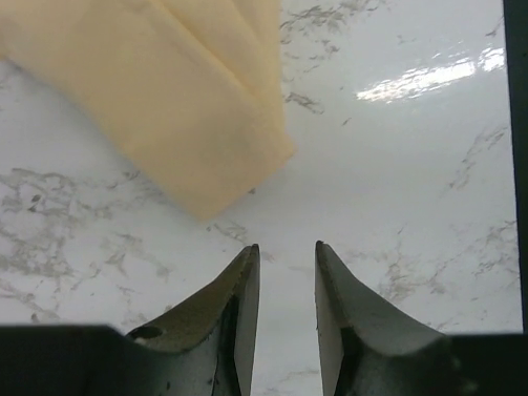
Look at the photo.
Input: How far from the tips of my gripper is the fabric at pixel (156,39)? I need it in centimetres. Tell me briefly.
Output: Estimated at 12.0cm.
